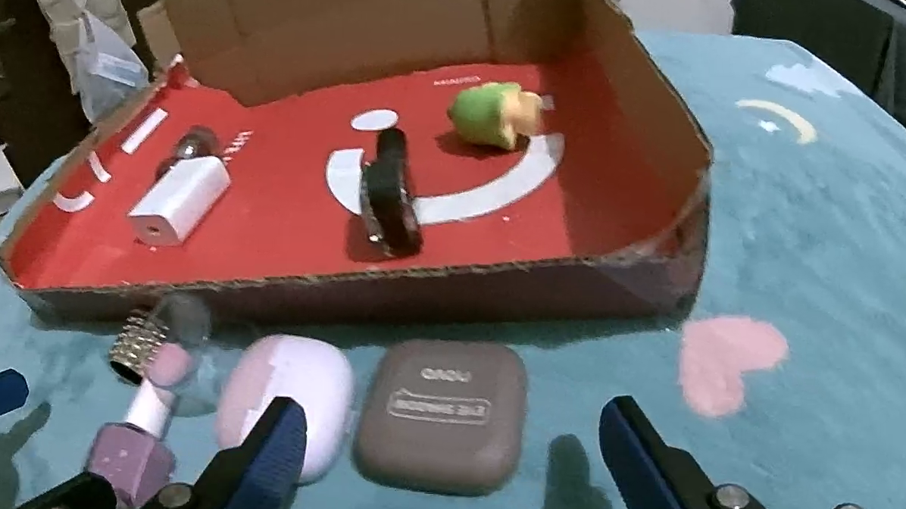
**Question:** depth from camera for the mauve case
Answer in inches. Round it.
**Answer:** The range from the camera to the mauve case is 5 in.

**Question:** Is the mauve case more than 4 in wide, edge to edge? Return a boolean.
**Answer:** false

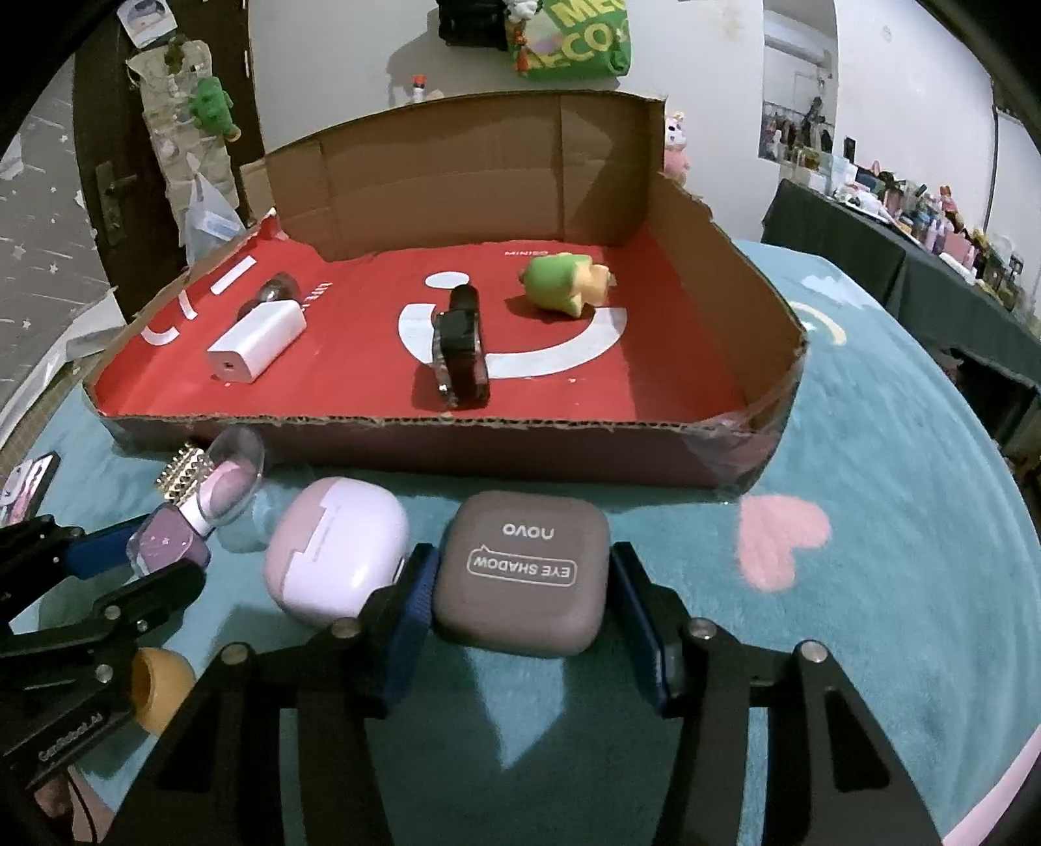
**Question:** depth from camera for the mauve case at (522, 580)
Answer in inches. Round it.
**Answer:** The range from the camera to the mauve case at (522, 580) is 4 in.

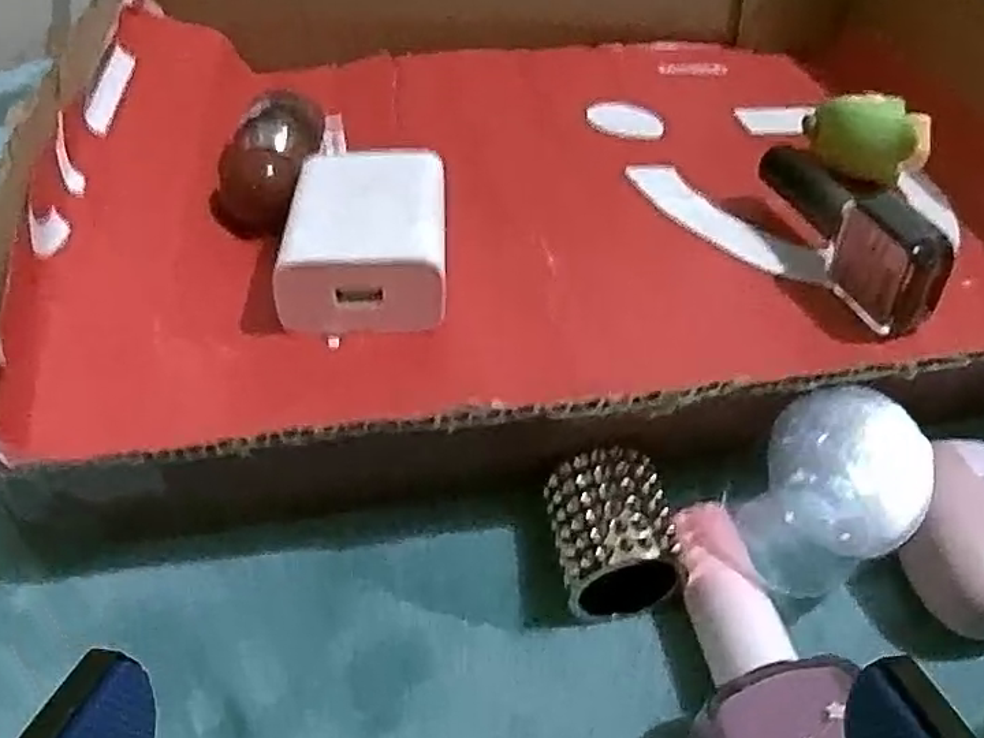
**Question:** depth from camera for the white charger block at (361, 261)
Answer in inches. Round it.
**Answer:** The range from the camera to the white charger block at (361, 261) is 8 in.

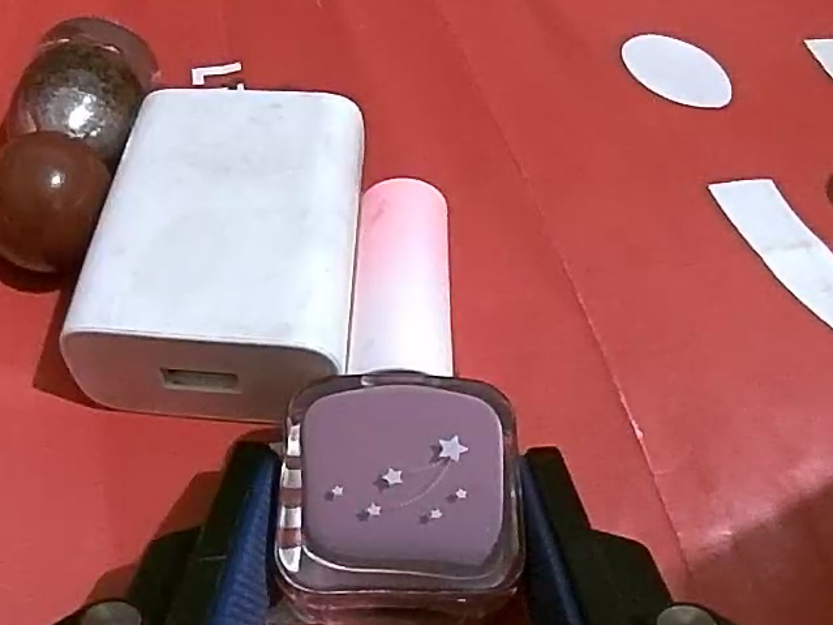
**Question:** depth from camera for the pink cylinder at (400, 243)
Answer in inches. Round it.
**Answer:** The range from the camera to the pink cylinder at (400, 243) is 5 in.

